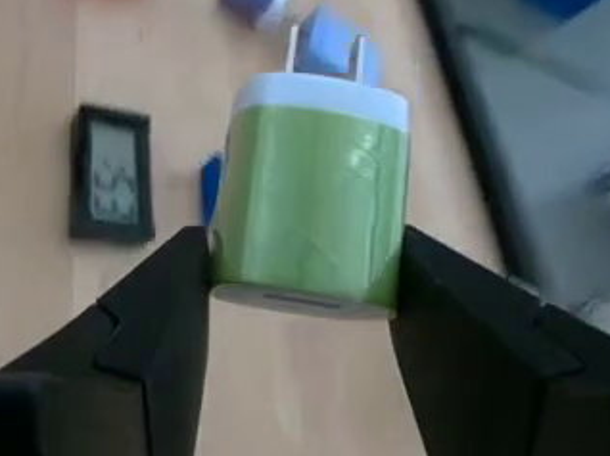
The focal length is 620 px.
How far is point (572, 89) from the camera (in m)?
2.801
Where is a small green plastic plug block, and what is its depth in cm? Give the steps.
Pixel: (311, 188)
Edge pixels: (225, 160), (406, 181)
Size in the image = √((406 − 225)² + (181 − 160)²) = 182 px
Actual size ≈ 2.7 cm
Distance from the camera = focal length × actual size / size in the image = 620 × 2.7 / 182 = 9.2 cm
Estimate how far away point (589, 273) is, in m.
2.178
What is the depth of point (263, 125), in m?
0.089
